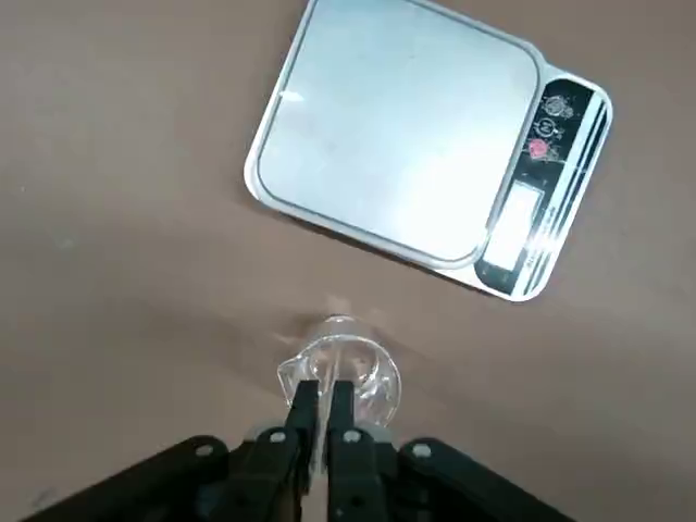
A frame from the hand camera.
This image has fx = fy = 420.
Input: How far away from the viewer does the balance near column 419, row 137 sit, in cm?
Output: About 24.7 centimetres.
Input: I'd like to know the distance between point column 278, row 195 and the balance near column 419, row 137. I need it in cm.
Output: About 8.9 centimetres.
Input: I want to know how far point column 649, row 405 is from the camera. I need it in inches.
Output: About 11.7 inches.
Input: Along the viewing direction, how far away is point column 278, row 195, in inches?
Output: About 9.7 inches.
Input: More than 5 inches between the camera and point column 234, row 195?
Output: Yes.
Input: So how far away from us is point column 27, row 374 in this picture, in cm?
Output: About 28.1 centimetres.
